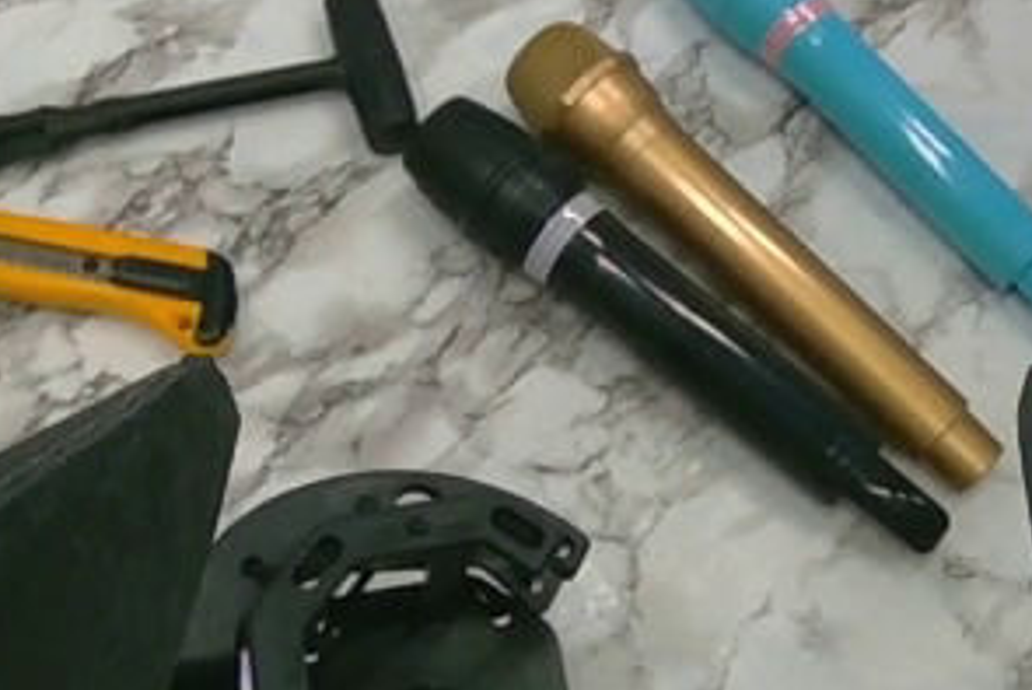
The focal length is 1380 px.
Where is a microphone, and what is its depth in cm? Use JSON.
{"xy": [498, 183], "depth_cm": 48.9}
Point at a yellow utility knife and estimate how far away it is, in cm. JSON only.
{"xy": [1, 253], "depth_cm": 46.3}
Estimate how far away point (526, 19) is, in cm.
58.0
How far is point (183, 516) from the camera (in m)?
0.136
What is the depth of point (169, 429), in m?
0.133
